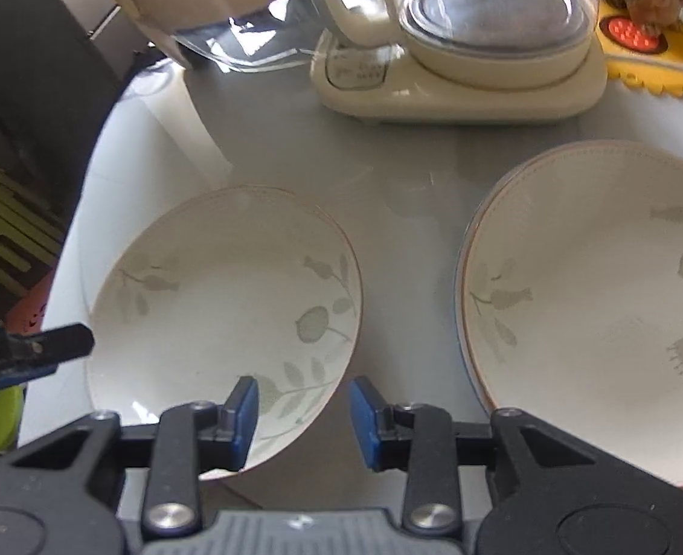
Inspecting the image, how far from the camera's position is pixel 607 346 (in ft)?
0.69

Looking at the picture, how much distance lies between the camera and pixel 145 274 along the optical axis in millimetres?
295

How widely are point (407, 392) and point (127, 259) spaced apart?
20.9 cm

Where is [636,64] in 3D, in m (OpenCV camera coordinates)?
(0.262, -0.184, 0.296)

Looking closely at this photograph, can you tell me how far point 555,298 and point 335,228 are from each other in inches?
5.12

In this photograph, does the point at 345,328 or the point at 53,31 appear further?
the point at 53,31

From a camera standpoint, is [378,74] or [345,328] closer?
[345,328]

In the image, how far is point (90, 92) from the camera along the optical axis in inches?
45.29

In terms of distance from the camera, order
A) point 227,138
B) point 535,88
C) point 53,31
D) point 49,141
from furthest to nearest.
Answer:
point 49,141, point 53,31, point 227,138, point 535,88

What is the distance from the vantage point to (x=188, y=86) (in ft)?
1.45

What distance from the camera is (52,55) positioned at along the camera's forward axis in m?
1.01

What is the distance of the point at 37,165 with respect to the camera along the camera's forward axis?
1.41 m

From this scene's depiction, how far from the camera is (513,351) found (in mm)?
217

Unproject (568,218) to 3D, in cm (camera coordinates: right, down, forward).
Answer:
(13.8, -3.5, 24.5)

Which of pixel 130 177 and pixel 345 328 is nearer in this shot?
pixel 345 328

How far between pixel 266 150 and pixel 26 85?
1.32m

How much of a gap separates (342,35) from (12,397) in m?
1.24

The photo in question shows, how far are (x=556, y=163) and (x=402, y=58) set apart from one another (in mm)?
138

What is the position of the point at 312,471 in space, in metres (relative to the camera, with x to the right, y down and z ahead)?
(-0.014, 0.106, 0.228)

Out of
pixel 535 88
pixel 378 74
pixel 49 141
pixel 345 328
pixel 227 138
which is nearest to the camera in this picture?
pixel 345 328

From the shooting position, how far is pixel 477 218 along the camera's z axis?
23.5cm

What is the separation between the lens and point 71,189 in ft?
5.01

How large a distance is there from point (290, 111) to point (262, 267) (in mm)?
165
